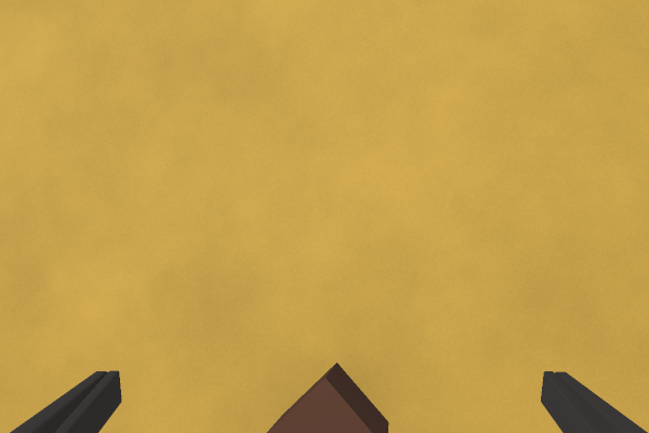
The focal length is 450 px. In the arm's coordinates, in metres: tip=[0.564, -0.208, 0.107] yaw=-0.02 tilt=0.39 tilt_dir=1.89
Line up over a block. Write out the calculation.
Block: at (329, 425)
Spot straight below the gripper: (355, 350)
Gap right in the image ≈ -0.005 m
Gap up in the image ≈ -0.018 m
Image right, in the arm's axes = (cos(yaw), sin(yaw)) = (cos(-0.02), sin(-0.02)) = (1.000, -0.020)
Image up, in the arm's axes = (-sin(yaw), cos(yaw)) = (0.020, 1.000)
Move = gap right · image right + gap up · image up = -0.005 · (1.000, -0.020) + (-0.018) · (0.020, 1.000) = (-0.005, -0.018) m
New position = tip + move = (0.564, -0.208) + (-0.005, -0.018) = (0.559, -0.226) m
Distance to move = √((-0.005)² + (-0.018)²) = 0.019 m
Lined up already (within 0.02 m)? 0.019 < 0.02, so yes
